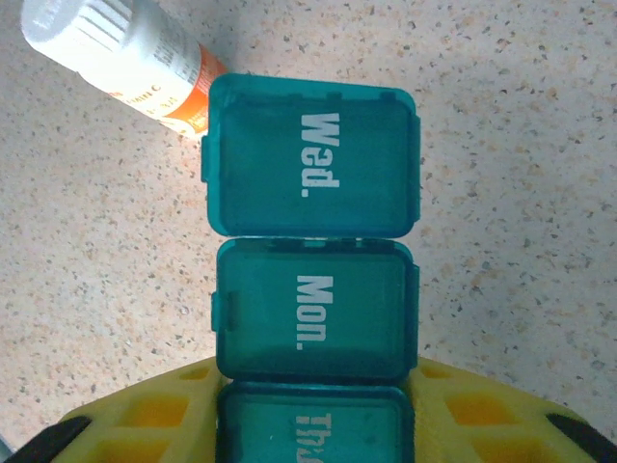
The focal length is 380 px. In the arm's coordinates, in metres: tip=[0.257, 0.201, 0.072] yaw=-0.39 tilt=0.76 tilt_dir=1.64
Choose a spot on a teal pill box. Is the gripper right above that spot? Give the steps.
Teal pill box: pixel (313, 251)
Where the gripper would land: (315, 375)
Gap right in the image ≈ 0.011 m
Gap up in the image ≈ 0.027 m
Image right, in the arm's axes = (cos(yaw), sin(yaw)) = (cos(-0.39), sin(-0.39)) = (0.925, -0.380)
Image up, in the arm's axes = (-sin(yaw), cos(yaw)) = (0.380, 0.925)
Move = gap right × image right + gap up × image up = 0.011 × (0.925, -0.380) + 0.027 × (0.380, 0.925) = (0.020, 0.021) m
Target = tip + move = (0.257, 0.201) + (0.020, 0.021) = (0.277, 0.222) m
Length of the move = √(0.020² + 0.021²) = 0.029 m
Lined up (within 0.02 m)? 0.029 ≥ 0.02, so no
